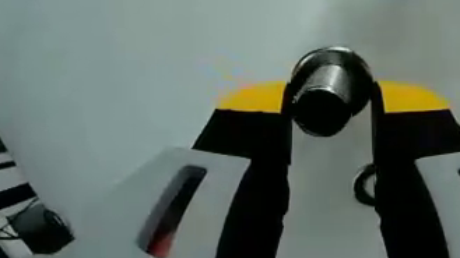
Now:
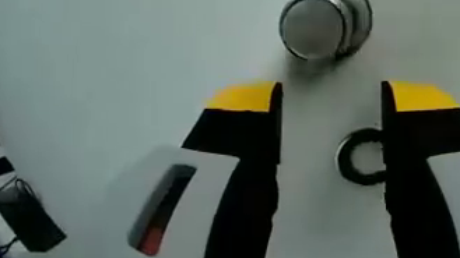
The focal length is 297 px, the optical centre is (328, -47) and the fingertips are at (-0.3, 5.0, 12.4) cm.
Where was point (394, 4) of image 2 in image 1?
[395, 54]
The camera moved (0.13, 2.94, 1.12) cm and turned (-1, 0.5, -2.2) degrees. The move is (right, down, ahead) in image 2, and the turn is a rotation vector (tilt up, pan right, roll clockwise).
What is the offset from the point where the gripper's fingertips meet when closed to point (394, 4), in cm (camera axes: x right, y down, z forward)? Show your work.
Same point in image 1: (395, 54)
Lens distortion: too large to triangulate
Estimated depth: about 14.0 cm
Right of the camera = (x - centre x) * depth / focal length = (394 - 328) * 14.0 / 297 = 3.1 cm
Down from the camera = (y - centre y) * depth / focal length = (4 - (-47)) * 14.0 / 297 = 2.4 cm
From the fingertips = (right, down, depth) - fingertips = (3.1, 2.4, 14.0) - (-0.3, 5.0, 12.4) = (3.4, -2.6, 1.6) cm
Would closing now pinch that exact spot? no
